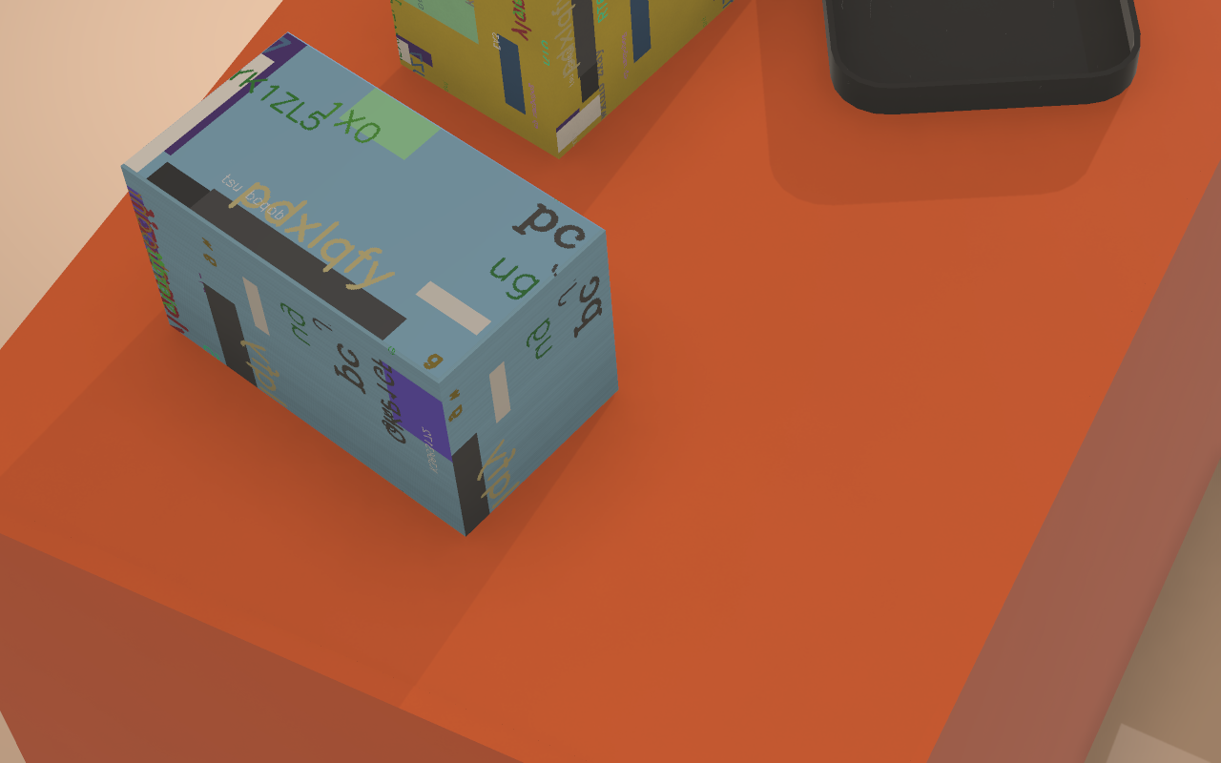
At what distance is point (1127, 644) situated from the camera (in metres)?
1.076

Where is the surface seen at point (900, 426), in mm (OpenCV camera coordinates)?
(86, 13, 745)

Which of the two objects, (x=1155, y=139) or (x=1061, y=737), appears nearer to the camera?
(x=1155, y=139)

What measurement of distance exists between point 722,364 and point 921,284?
2.70 inches

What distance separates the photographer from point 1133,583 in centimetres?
101.3

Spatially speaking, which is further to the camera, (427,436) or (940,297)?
(940,297)

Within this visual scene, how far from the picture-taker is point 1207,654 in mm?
1113

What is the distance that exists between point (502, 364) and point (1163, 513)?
42.3 centimetres

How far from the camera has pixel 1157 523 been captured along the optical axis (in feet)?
3.335

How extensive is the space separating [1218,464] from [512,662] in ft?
1.856

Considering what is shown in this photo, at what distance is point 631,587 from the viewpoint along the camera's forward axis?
28.17 inches

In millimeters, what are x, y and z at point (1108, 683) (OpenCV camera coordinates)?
(211, 128, 1063)

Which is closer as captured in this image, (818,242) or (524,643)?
(524,643)

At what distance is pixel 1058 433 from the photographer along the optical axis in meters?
0.740

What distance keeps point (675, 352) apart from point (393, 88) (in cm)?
14.7

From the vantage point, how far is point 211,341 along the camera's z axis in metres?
0.766

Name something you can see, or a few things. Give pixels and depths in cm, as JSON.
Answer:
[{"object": "box", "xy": [379, 278], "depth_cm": 69.1}]

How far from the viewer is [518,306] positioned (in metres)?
0.683
